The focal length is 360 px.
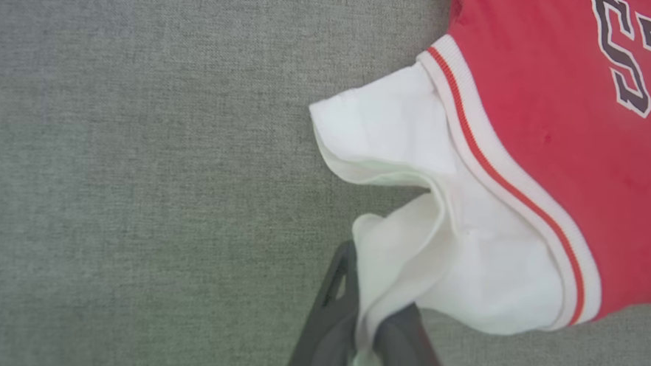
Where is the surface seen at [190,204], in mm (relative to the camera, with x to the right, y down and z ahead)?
(-49, 8, 139)

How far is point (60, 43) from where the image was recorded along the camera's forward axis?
147 millimetres

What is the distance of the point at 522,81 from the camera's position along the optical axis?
14.3cm

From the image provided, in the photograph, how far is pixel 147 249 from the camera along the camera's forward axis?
137mm

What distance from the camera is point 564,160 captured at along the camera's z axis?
0.454ft

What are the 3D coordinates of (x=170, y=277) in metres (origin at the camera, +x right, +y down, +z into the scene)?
(-0.056, 0.034, 0.137)

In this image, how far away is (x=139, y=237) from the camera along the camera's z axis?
0.448 feet

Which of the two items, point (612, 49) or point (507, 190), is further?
point (612, 49)

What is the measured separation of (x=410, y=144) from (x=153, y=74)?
0.102 m

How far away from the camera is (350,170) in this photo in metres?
0.135

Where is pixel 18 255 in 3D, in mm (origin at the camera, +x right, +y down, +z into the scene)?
(-108, 26, 134)

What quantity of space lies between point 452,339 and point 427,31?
133 mm

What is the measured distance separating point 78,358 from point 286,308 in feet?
0.248

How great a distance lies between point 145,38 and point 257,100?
50 mm

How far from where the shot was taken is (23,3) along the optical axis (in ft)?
0.492

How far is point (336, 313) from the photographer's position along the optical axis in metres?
0.074

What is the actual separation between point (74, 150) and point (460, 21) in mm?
158

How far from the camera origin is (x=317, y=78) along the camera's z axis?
5.87 inches
